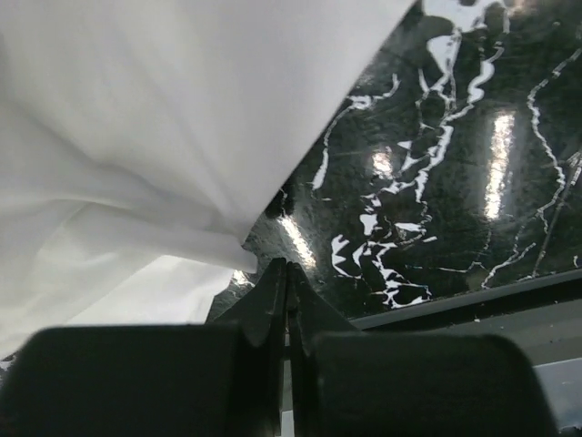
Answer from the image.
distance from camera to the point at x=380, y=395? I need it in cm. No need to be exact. 3
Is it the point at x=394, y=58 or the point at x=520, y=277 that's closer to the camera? point at x=394, y=58
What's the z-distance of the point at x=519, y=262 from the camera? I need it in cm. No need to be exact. 19
